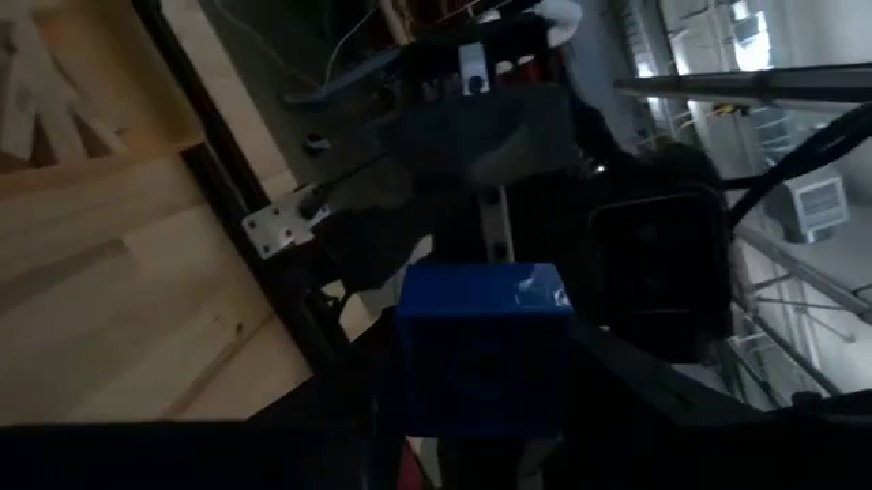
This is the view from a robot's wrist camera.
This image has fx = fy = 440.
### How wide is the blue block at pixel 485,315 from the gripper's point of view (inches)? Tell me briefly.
Edge to edge, the blue block at pixel 485,315 spans 1.3 in.

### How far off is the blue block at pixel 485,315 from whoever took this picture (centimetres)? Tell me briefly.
The blue block at pixel 485,315 has a depth from the camera of 8.3 cm.

